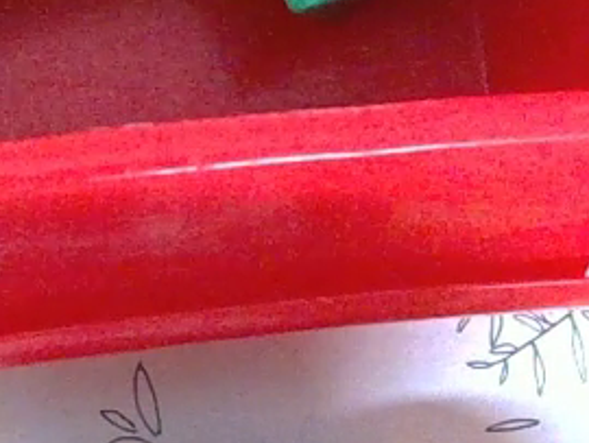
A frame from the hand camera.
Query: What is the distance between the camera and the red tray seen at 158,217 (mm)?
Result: That's 77 millimeters.
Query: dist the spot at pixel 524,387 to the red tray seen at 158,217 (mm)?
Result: Straight line: 74 millimeters.
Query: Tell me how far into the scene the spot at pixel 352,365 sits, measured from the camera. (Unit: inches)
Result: The depth is 4.9 inches.
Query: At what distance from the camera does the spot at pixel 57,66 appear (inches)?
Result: The camera is 4.6 inches from the spot at pixel 57,66.
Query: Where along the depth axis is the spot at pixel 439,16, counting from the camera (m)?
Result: Looks like 0.128 meters.
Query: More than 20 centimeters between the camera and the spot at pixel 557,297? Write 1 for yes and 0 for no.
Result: 0
